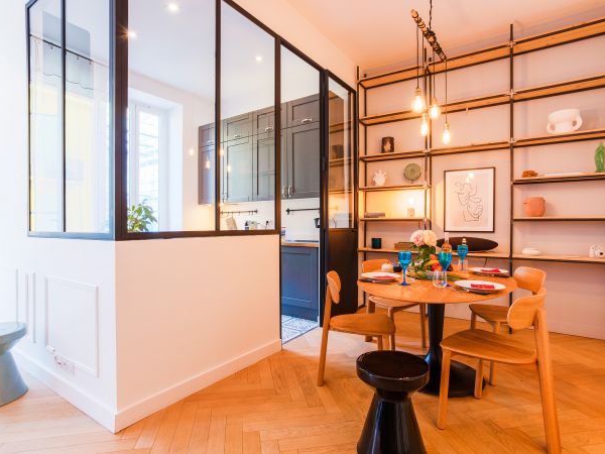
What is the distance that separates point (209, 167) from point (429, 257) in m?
2.17

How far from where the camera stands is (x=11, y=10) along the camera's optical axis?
2.75 metres

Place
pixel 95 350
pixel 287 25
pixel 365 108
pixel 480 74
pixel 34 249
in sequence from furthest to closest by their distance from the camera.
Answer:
pixel 365 108
pixel 480 74
pixel 287 25
pixel 34 249
pixel 95 350

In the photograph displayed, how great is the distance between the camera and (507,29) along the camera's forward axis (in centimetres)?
353

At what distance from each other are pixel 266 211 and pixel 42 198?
242 cm

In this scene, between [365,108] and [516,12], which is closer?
[516,12]

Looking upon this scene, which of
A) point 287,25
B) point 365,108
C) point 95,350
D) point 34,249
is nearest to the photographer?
point 95,350

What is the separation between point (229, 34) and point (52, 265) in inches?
87.9

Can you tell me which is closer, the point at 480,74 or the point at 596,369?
the point at 596,369

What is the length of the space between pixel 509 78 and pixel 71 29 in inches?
163

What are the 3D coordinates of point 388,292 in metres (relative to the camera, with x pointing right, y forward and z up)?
(0.50, 1.91, -0.38)

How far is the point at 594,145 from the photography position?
128 inches

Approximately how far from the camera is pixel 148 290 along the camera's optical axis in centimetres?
190

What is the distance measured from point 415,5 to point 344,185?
1.91m

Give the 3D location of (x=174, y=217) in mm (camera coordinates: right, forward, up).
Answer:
(-1218, 3051, 92)

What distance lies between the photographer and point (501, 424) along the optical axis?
187cm

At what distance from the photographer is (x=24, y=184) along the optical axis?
260cm

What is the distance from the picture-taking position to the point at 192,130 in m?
3.79

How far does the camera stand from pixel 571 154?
334 centimetres

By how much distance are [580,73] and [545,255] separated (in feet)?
6.08

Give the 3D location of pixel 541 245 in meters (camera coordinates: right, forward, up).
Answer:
(2.51, 3.48, -0.19)

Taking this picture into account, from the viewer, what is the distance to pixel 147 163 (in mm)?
3498

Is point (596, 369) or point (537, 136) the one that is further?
point (537, 136)
